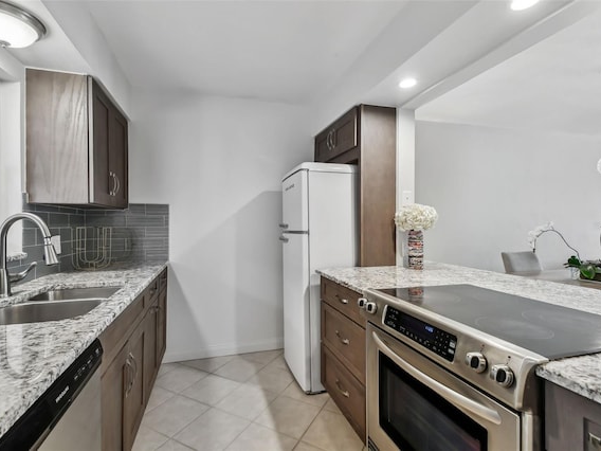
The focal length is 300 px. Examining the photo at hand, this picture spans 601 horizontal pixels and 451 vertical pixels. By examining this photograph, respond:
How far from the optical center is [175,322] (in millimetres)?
2737

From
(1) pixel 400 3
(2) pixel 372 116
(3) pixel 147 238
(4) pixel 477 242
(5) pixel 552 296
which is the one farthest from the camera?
(4) pixel 477 242

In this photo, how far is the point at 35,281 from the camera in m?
1.72

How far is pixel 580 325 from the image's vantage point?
96 centimetres

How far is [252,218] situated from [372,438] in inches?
79.5

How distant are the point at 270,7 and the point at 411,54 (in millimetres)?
808

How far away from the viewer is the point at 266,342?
2.96 metres

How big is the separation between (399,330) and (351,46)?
1834 millimetres

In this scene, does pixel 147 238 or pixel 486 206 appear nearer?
pixel 147 238

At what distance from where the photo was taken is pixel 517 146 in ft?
13.0

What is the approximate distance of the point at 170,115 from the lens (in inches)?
108

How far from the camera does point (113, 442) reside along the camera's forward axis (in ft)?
3.94

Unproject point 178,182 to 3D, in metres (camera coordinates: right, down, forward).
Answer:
(-1.12, -0.39, 2.75)

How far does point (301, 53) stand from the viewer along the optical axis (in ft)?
7.06

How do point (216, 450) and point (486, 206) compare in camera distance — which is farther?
point (486, 206)

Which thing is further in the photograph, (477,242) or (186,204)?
(477,242)

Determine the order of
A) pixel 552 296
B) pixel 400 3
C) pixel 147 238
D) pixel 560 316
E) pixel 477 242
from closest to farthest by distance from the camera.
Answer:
1. pixel 560 316
2. pixel 552 296
3. pixel 400 3
4. pixel 147 238
5. pixel 477 242

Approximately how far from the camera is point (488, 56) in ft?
5.27

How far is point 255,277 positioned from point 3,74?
221 centimetres

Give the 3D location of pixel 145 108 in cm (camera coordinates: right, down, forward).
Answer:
(-139, -104, 268)

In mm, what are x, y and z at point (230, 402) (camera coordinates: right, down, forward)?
(-488, 1221, 2084)

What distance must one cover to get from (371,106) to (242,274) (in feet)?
6.06

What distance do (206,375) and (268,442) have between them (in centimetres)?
95
